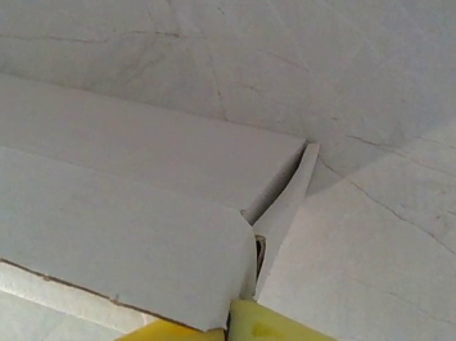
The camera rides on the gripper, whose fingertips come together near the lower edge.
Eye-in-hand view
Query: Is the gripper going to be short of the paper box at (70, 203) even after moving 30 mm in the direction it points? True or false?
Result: False
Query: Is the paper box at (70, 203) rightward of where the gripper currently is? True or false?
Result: False
